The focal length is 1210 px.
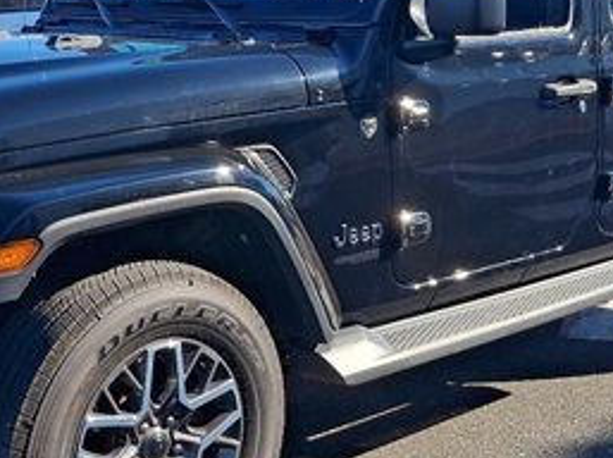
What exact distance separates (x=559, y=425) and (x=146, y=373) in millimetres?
1906

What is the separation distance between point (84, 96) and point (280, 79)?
602 mm

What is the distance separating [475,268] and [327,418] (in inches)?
34.0

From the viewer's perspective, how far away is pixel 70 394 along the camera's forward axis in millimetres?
2814

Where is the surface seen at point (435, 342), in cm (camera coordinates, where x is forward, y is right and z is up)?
(368, 39, -34)

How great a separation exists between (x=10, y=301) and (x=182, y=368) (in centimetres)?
52

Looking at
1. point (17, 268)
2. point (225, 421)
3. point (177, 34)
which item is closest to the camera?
point (17, 268)

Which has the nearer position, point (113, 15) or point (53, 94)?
point (53, 94)

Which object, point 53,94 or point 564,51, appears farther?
point 564,51

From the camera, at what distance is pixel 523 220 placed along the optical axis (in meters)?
4.17

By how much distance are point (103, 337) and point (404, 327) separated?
119 cm

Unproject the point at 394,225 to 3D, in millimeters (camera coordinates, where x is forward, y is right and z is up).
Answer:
(3701, 266, 11)

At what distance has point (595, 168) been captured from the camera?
443 centimetres

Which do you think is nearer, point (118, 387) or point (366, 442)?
point (118, 387)

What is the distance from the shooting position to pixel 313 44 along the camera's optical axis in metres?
3.59

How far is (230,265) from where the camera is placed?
338cm

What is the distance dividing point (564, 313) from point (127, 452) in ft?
5.82

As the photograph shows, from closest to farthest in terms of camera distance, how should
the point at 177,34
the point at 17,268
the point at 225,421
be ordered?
the point at 17,268 → the point at 225,421 → the point at 177,34

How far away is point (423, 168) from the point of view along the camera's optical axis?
3.75 metres

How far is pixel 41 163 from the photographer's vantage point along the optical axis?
2.91 metres

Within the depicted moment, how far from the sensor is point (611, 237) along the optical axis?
4624 millimetres

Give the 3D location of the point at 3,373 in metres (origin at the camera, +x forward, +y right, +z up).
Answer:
(2.79, -0.71, -0.34)

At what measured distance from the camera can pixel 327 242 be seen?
3.51 metres
